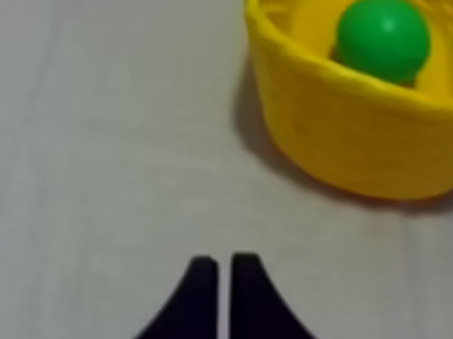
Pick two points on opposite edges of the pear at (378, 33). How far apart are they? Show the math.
Physical size ≈ 5.8 cm
Edge pixels: (339, 18), (429, 53)
Apparent size = √((429 − 339)² + (53 − 18)²) = 97 px
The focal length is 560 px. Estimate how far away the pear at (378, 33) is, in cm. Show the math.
Depth = focal length × physical size / apparent size = 560 × 5.8 / 97 = 33.5 cm
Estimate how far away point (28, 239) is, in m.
0.276
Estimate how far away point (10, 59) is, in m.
0.345
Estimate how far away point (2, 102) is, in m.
0.324
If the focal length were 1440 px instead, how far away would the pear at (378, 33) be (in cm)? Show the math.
Depth = focal length × physical size / apparent size = 1440 × 5.8 / 97 = 86.1 cm
